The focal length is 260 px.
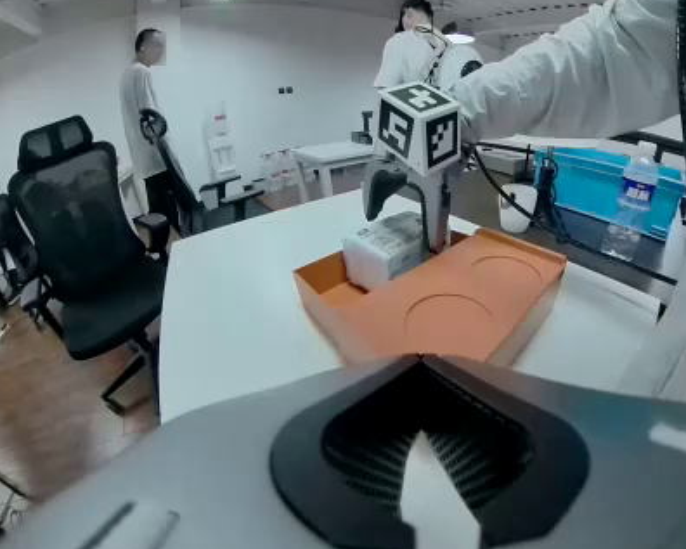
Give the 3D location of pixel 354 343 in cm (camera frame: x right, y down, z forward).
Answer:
(0.9, 6.1, 23.2)

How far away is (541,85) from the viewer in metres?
0.17

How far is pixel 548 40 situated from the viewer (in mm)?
150

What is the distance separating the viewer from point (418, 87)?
221 millimetres

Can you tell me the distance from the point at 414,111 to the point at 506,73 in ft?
0.39

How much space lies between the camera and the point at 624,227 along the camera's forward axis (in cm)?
29.8

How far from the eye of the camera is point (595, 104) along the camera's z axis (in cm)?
15.0

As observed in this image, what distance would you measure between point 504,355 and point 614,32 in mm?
328

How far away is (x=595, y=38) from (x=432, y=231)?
0.919 ft

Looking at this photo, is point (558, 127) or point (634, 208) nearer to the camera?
point (558, 127)

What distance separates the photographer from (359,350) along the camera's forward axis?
22.5 centimetres

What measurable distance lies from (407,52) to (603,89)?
1.23 m

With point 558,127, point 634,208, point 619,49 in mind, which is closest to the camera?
point 619,49

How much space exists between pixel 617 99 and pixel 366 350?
335mm

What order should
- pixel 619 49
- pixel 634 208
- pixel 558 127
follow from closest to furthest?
pixel 619 49 → pixel 558 127 → pixel 634 208

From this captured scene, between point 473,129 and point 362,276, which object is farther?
point 362,276

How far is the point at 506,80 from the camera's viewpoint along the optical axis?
0.608 ft

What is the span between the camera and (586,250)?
34.8 centimetres

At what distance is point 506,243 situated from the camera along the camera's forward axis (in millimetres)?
288

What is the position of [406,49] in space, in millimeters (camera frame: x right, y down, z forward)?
(257, -1095, 969)

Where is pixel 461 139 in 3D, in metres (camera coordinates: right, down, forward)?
(0.124, -0.146, 0.237)

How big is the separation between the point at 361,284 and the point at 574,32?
1.329 feet
